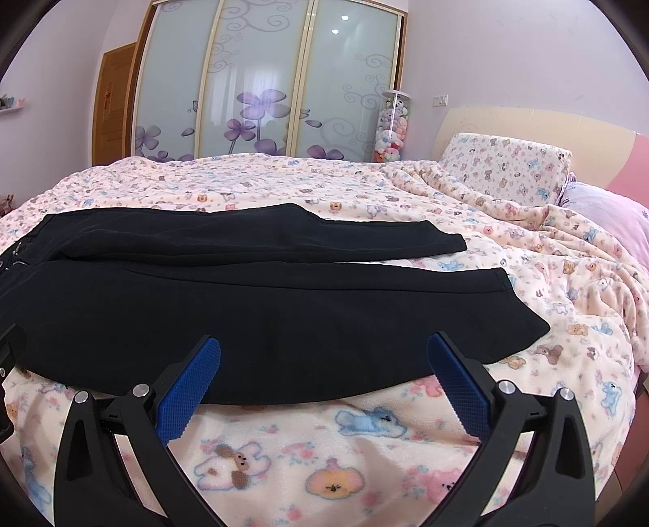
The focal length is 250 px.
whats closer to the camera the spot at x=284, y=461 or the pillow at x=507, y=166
The spot at x=284, y=461 is closest.
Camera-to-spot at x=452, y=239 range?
Roughly 39.9 cm from the viewpoint.
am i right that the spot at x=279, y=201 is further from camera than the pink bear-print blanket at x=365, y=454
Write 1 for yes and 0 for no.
1
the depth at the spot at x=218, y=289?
It's roughly 22.9 cm from the lens.
